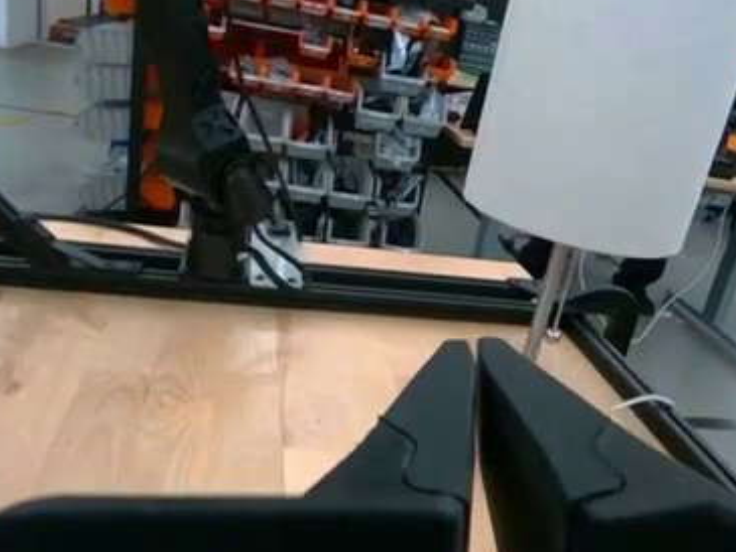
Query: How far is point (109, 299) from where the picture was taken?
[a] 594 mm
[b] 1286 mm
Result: a
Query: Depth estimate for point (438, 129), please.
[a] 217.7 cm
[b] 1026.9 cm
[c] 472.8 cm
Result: a
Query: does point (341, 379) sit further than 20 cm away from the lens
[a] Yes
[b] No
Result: a
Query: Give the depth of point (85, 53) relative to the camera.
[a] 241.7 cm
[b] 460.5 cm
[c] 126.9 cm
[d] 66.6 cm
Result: a
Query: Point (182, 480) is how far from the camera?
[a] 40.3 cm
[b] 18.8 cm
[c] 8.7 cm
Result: a
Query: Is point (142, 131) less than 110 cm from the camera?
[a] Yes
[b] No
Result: b
